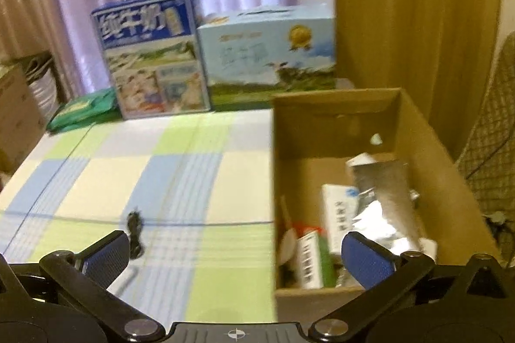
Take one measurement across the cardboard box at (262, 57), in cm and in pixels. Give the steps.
Physical span ≈ 27.1 cm
Opposite edges: (205, 67), (334, 45)
Apparent span = sqrt((334 - 205)^2 + (67 - 45)^2) = 131 px
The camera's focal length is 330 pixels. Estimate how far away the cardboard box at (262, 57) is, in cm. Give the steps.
Depth = focal length * physical span / apparent span = 330 * 27.1 / 131 = 68.3 cm
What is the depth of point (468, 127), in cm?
86.0
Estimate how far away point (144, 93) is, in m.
0.723
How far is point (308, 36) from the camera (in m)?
0.605
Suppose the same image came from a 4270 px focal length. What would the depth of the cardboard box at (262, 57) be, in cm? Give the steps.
Depth = focal length * physical span / apparent span = 4270 * 27.1 / 131 = 883.3 cm
